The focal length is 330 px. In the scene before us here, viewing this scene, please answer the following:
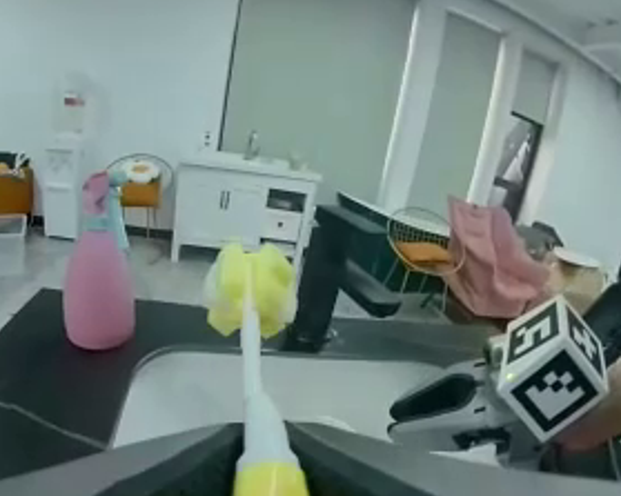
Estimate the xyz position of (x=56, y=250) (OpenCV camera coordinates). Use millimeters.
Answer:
(-1872, 1, 2059)

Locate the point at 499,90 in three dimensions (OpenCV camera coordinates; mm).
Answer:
(1939, -1584, 3090)

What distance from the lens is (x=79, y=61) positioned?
2.104 metres

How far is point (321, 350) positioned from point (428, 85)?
3.112 m

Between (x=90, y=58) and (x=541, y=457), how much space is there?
318.8 centimetres

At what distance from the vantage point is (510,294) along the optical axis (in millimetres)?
2094

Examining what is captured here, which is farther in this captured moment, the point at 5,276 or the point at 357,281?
the point at 5,276

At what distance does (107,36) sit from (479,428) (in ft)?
10.259

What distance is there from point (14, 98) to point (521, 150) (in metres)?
5.186

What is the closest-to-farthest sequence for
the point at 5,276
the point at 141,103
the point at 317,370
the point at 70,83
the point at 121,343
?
the point at 121,343 → the point at 317,370 → the point at 5,276 → the point at 70,83 → the point at 141,103

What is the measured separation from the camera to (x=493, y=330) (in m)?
0.615

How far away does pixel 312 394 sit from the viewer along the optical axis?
36.0cm

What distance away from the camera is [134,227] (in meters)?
2.639

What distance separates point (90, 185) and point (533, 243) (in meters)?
3.047

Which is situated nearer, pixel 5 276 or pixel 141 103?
pixel 5 276

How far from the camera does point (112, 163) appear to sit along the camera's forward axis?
2.435 meters

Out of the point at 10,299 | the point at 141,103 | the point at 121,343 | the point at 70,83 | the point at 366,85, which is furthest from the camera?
the point at 366,85

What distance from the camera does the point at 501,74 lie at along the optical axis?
3.050 metres

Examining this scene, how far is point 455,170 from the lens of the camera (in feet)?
10.911

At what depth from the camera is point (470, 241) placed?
2.417 meters

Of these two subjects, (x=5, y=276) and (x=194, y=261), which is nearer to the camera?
(x=5, y=276)

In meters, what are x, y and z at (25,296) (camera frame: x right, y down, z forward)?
(-1.596, 0.269, 1.470)

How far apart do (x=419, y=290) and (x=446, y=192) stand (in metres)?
1.256
